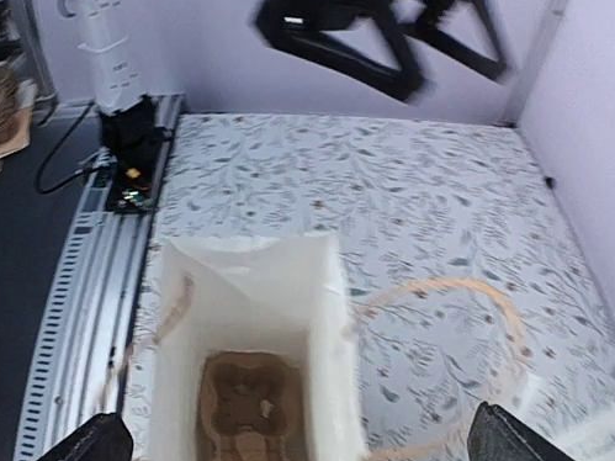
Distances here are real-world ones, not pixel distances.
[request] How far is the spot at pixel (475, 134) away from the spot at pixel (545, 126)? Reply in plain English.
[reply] The 3D distance between the spot at pixel (475, 134) and the spot at pixel (545, 126) comes to 6.1 inches.
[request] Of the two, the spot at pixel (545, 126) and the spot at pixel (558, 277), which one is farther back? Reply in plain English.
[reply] In this photo, of the spot at pixel (545, 126) and the spot at pixel (558, 277), the more distant one is the spot at pixel (545, 126).
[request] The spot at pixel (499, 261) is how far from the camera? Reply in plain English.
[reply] From the viewpoint of this photo, the spot at pixel (499, 261) is 23.9 inches away.
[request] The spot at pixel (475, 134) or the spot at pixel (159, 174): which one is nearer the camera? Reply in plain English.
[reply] Of the spot at pixel (475, 134) and the spot at pixel (159, 174), the camera is closer to the spot at pixel (159, 174).
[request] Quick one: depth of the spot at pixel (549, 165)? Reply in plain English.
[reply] The distance between the lens and the spot at pixel (549, 165) is 29.6 inches.
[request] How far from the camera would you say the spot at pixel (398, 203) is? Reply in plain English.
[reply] Along the camera's viewing axis, the spot at pixel (398, 203) is 26.1 inches out.
